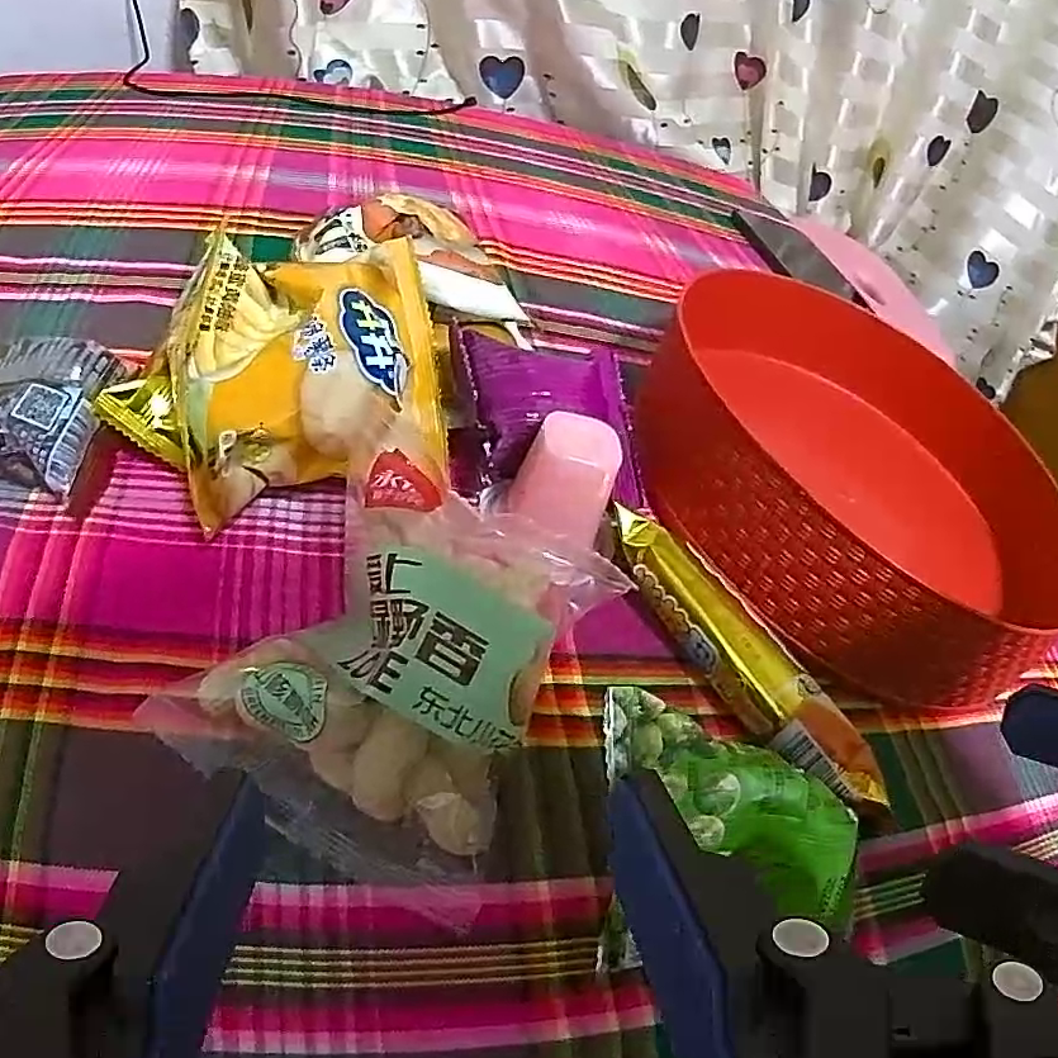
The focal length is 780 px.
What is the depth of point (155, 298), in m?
0.299
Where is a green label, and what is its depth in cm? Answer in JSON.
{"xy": [433, 645], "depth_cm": 15.4}
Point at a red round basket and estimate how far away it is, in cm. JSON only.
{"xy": [857, 490], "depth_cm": 31.2}
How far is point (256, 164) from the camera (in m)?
0.418
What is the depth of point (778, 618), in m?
0.237
